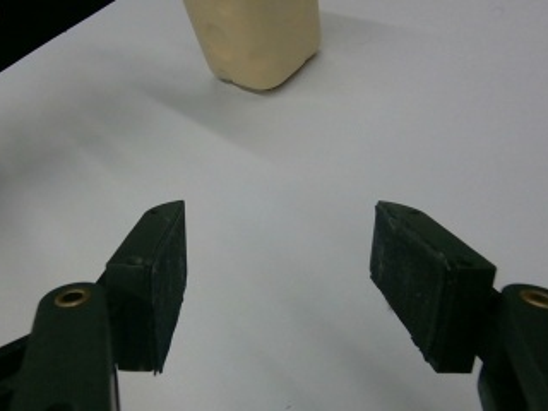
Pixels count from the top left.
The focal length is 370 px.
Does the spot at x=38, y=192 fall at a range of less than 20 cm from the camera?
nope
